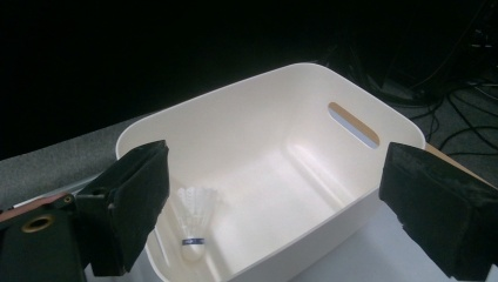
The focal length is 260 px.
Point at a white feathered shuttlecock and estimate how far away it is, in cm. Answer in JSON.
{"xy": [196, 197], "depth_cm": 30.3}
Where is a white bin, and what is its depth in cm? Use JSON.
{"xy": [262, 143], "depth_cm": 38.8}
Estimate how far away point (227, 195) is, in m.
0.36
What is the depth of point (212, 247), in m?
0.31
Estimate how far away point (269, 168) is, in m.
0.39
